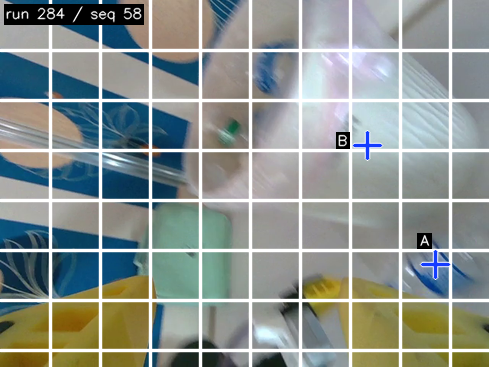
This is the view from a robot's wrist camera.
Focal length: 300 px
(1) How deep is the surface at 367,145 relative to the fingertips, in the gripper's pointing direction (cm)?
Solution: 18.9
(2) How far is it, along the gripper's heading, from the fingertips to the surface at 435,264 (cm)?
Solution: 18.6
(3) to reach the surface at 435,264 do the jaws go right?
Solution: Yes.
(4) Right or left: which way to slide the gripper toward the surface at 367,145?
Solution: right
